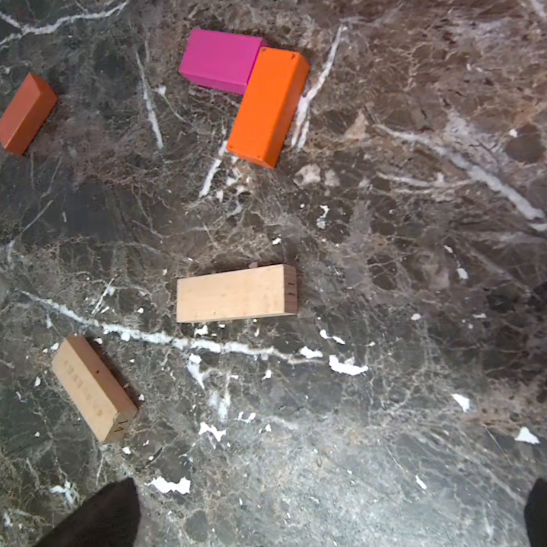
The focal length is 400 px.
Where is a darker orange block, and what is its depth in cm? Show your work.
Pixel: (280, 70)
Edges: (243, 96), (293, 114)
Size in pixels = sqrt((293 - 243)**2 + (114 - 96)**2) = 53 px
Actual size ~ 3.2 cm
Distance from the camera = focal length * actual size / size in pixels = 400 * 3.2 / 53 = 24.2 cm
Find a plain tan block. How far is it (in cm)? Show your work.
Pixel: (256, 292)
Edges: (234, 271), (238, 318)
Size in pixels = sqrt((238 - 234)**2 + (318 - 271)**2) = 47 px
Actual size ~ 2.5 cm
Distance from the camera = focal length * actual size / size in pixels = 400 * 2.5 / 47 = 21.3 cm
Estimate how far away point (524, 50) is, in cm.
18.8
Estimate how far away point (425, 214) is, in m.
0.199
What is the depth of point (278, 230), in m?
0.234
